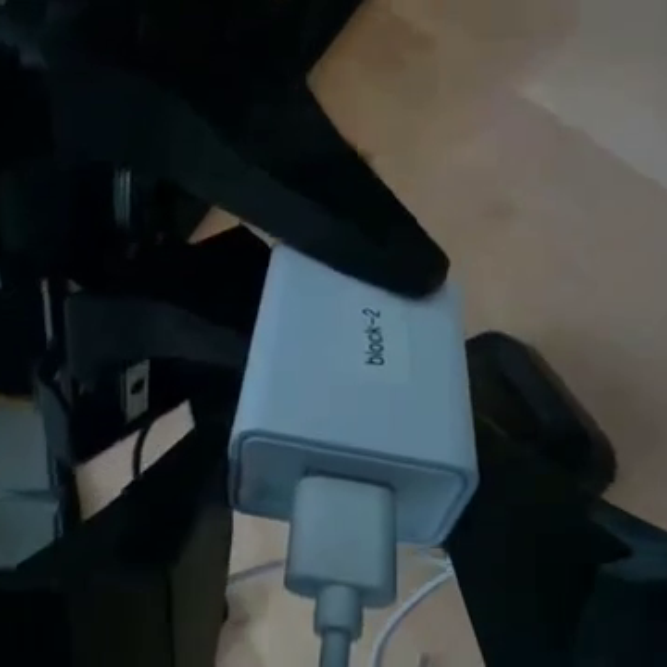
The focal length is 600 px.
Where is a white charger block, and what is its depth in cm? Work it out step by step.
Location: (352, 414)
Endpoints: (244, 375), (470, 424)
Apparent span = √((470 − 244)² + (424 − 375)²) = 231 px
Real span ≈ 3.4 cm
Depth = focal length × real span ÷ apparent span = 600 × 3.4 ÷ 231 = 8.8 cm
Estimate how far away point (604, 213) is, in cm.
24.7
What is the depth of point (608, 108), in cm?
25.7
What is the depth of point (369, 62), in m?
0.40
